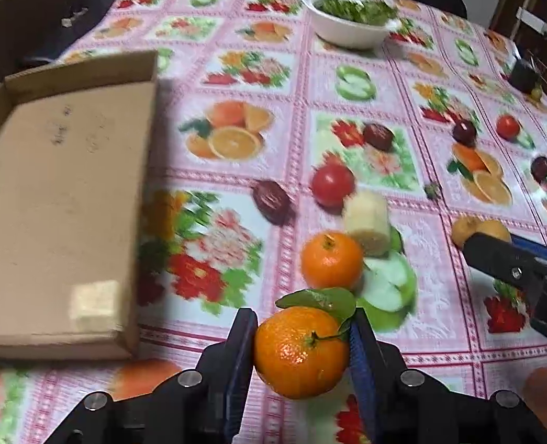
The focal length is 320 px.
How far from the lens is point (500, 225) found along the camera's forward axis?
0.150 metres

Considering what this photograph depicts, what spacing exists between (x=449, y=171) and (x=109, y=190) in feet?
0.950

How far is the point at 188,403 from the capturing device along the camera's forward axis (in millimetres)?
70

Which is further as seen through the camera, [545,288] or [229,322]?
[229,322]

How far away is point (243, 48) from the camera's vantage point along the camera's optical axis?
0.376 m

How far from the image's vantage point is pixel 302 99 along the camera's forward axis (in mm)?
313

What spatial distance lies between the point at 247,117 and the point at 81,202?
0.161 meters

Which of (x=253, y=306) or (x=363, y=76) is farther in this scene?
(x=363, y=76)

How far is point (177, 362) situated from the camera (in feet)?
0.502

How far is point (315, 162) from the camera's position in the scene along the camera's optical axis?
0.255m

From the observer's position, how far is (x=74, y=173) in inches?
8.66

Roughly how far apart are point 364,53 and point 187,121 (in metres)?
0.285

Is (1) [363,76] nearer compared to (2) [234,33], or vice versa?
(1) [363,76]

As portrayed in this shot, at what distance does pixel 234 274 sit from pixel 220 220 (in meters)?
0.042

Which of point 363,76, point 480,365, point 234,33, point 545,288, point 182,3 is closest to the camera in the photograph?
point 545,288

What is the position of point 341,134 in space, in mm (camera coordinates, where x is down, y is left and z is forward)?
(-80, -60, 282)

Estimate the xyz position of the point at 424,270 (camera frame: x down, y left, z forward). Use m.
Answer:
(0.032, -0.102, 0.199)

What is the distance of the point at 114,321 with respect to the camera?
0.443ft

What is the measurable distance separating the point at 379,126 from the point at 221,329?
0.699 ft

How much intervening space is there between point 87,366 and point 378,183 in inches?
9.43

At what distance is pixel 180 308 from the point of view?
0.172 m

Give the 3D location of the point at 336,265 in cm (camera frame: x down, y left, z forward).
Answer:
(2.3, -3.3, 16.5)

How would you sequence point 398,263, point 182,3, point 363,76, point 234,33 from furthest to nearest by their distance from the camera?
point 182,3
point 234,33
point 363,76
point 398,263
